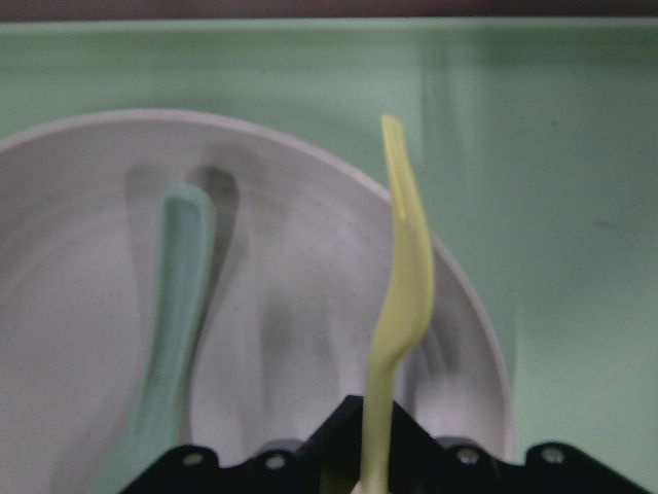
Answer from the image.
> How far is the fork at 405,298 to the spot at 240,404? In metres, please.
0.071
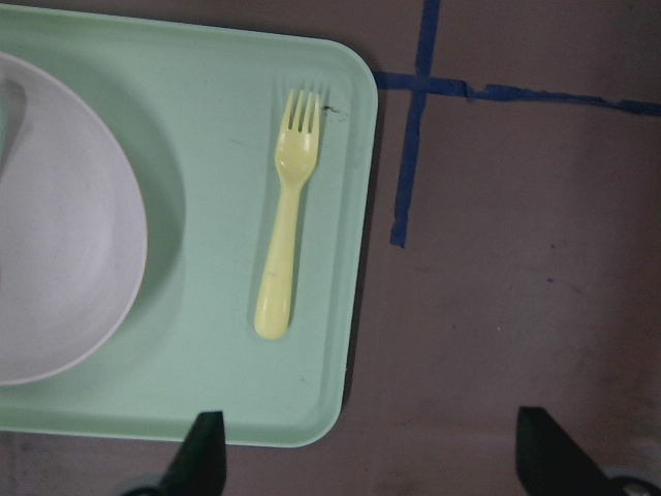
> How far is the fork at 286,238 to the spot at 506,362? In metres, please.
0.179
